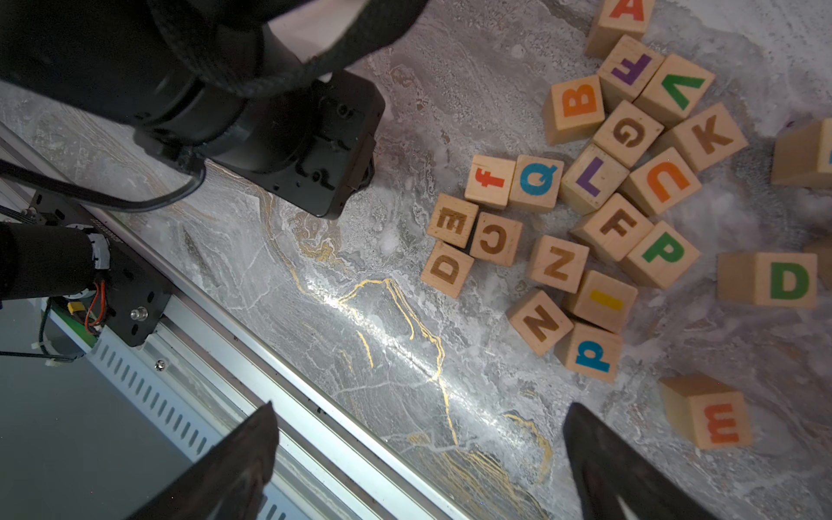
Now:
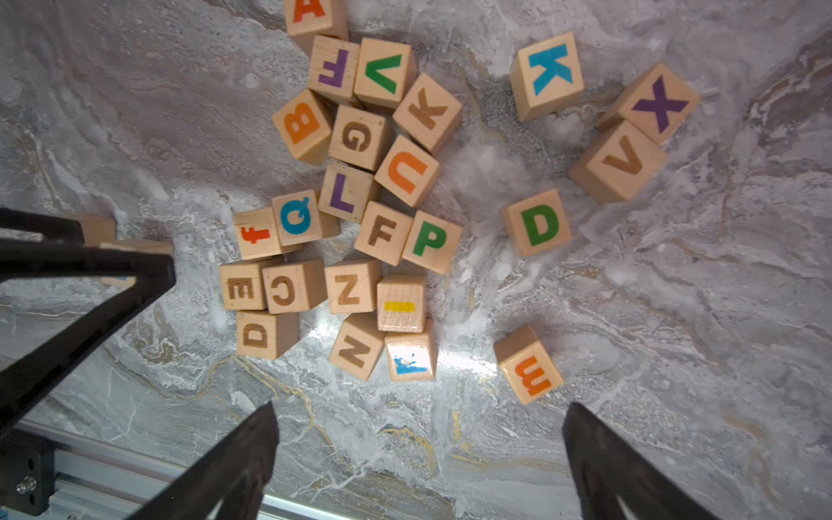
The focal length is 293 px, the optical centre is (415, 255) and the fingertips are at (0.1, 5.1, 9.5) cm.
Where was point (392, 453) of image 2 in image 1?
[506, 441]
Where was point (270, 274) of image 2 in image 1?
[487, 219]
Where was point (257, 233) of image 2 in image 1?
[491, 178]
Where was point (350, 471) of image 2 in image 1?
[455, 439]
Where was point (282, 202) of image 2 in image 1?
[528, 161]
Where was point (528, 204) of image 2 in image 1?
[782, 258]
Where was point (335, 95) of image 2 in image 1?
[622, 90]
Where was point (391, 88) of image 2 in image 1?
[681, 104]
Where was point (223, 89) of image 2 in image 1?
[488, 48]
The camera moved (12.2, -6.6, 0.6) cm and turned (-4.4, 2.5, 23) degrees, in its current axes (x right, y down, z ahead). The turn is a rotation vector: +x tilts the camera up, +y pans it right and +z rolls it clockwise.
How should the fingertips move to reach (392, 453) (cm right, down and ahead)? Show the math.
Match in image 1: (506, 441)
Lens distortion: small
With the camera's turn undone = (506, 441) rotated by (4.4, -2.5, -23) degrees = (547, 364)
Shift in x = 547 - 392 = 155 px
Pixels from centre = 547 - 415 = 132 px
Depth = (focal length · move right - pixels from centre · move ahead) / shift = (293 · 12.2 - 132 · 0.6) / 155 = (3574.6 - 79.2) / 155 = 3495.4 / 155 = 22.6 cm
Right of the camera ≈ -1.8 cm
Down from the camera ≈ 14.4 cm
From the fingertips = (right, down, depth) - fingertips = (-1.8, 14.4, 22.6) - (0.1, 5.1, 9.5) = (-1.9, 9.3, 13.1) cm
If I closed now, would that point be between the fingertips? no
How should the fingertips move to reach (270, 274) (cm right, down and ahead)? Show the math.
Match in image 1: (487, 219)
Lens distortion: small
With the camera's turn undone = (487, 219) rotated by (4.4, -2.5, -23) degrees = (451, 174)
Shift in x = 451 - 270 = 181 px
Pixels from centre = 451 - 415 = 36 px
Depth = (focal length · move right - pixels from centre · move ahead) / shift = (293 · 12.2 - 36 · 0.6) / 181 = (3574.6 - 21.6) / 181 = 3553 / 181 = 19.6 cm
Right of the camera = (x - centre x) · depth / focal length = (270 - 415) · 19.6 / 293 = -9.7 cm
Down from the camera = (y - centre y) · depth / focal length = (274 - 255) · 19.6 / 293 = 1.3 cm
From the fingertips = (right, down, depth) - fingertips = (-9.7, 1.3, 19.6) - (0.1, 5.1, 9.5) = (-9.8, -3.8, 10.1) cm
If I closed now, would that point be between the fingertips? no
